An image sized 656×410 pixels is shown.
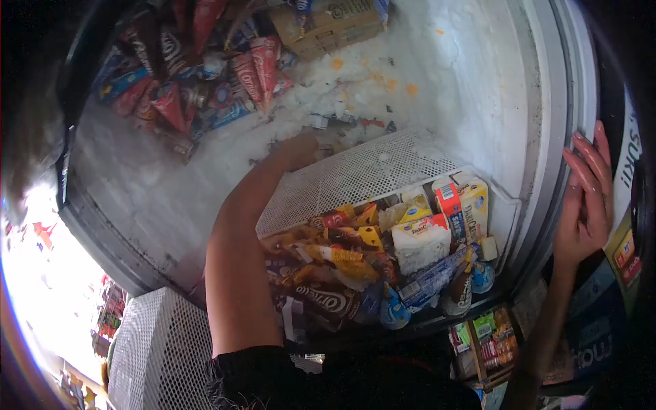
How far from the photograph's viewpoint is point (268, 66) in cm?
30.9

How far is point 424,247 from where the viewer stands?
0.751 ft

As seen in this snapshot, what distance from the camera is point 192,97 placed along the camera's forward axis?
271mm

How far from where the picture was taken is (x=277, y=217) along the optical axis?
373 mm

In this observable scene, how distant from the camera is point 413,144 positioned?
352 mm

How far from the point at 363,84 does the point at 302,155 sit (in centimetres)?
23.1

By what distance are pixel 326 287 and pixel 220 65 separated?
0.42 meters

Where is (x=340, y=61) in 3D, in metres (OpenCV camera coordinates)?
(0.028, -0.318, 0.374)

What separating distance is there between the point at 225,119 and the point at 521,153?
518 millimetres

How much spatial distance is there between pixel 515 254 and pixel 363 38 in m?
0.49

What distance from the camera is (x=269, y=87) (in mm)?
338

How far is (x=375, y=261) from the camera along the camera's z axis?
0.908ft

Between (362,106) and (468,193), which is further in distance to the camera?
(362,106)

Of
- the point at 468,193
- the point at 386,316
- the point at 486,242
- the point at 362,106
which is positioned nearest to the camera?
the point at 468,193

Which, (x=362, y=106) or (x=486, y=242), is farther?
(x=362, y=106)

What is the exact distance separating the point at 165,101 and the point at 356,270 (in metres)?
0.39

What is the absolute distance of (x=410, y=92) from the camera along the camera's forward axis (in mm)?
375

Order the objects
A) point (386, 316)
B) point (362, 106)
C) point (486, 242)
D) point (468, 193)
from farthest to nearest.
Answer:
1. point (362, 106)
2. point (386, 316)
3. point (486, 242)
4. point (468, 193)

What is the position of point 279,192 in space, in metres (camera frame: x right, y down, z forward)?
(-0.102, -0.034, 0.443)

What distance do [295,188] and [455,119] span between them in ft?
1.07

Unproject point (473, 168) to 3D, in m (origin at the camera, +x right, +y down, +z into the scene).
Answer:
(0.207, -0.057, 0.242)

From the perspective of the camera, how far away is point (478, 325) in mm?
676

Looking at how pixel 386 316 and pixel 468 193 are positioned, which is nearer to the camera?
pixel 468 193
